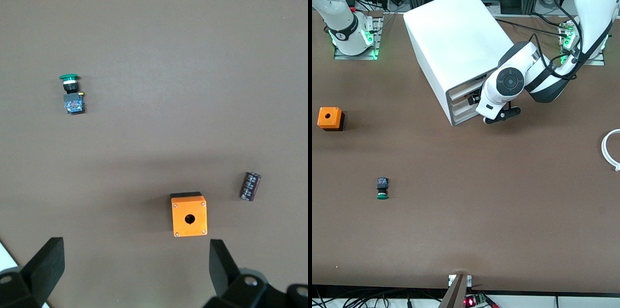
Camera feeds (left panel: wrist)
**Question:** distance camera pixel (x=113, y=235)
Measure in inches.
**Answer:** About 23.6 in.

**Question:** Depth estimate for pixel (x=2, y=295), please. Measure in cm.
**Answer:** Roughly 10.1 cm.

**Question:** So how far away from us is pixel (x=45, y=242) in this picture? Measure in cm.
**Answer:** 60.1 cm, roughly.

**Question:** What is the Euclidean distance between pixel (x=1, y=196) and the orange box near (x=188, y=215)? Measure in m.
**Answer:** That's roughly 0.439 m.

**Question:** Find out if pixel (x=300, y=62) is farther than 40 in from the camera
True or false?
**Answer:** False

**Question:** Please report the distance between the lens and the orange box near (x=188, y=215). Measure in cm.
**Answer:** It's 53.8 cm away.

